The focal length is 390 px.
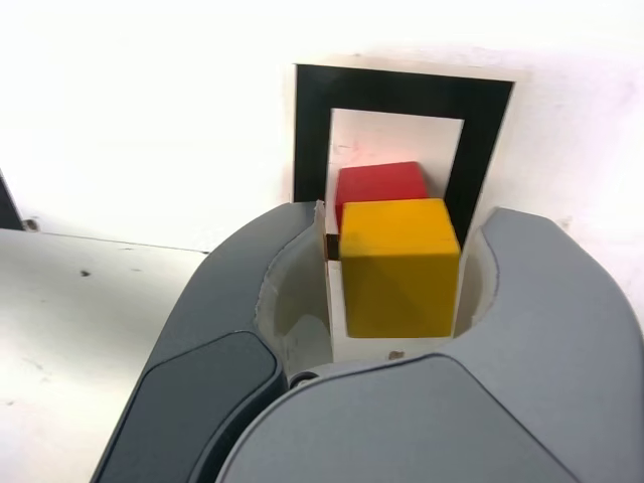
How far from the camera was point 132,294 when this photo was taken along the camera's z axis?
10.43 inches

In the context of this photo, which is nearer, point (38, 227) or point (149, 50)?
point (149, 50)

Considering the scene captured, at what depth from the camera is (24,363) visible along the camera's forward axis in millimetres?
321

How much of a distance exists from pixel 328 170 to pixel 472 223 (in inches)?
3.25

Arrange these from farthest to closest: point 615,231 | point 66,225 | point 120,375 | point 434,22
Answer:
1. point 120,375
2. point 66,225
3. point 615,231
4. point 434,22

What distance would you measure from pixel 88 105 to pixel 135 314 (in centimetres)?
14.5

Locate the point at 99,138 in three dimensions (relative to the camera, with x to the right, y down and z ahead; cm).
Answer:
(-11.6, -5.5, 20.6)

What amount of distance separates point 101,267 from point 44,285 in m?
0.052

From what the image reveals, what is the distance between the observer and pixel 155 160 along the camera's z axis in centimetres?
20.9

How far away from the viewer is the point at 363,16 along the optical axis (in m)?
0.163

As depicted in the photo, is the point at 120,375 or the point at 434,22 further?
the point at 120,375

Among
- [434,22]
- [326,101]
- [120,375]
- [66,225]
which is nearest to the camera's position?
[434,22]

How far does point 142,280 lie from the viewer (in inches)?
10.12

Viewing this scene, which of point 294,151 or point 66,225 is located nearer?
point 294,151

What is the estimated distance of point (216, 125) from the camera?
7.69 inches

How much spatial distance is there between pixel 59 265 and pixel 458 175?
25.4 cm

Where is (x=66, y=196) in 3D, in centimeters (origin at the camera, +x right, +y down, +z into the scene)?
(-14.7, -2.7, 22.8)

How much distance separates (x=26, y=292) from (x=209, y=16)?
0.233 meters

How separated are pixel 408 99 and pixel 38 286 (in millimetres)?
271

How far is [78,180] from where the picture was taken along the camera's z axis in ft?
0.726

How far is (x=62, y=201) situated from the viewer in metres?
0.230

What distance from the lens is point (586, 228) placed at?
20.5cm

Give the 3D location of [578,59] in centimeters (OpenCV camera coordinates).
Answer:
(10.9, -7.7, 16.4)
